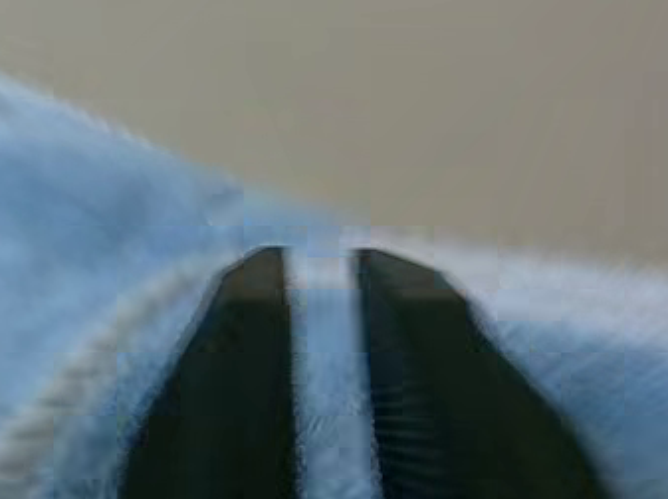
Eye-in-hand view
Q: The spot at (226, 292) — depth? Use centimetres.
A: 8.2 centimetres
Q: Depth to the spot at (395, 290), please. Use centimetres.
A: 8.3 centimetres
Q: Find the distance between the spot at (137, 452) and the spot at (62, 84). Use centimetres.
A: 17.9 centimetres
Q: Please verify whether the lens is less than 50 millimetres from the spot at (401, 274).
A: no
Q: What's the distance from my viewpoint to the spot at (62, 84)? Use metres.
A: 0.220 metres
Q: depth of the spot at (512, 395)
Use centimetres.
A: 7.3 centimetres
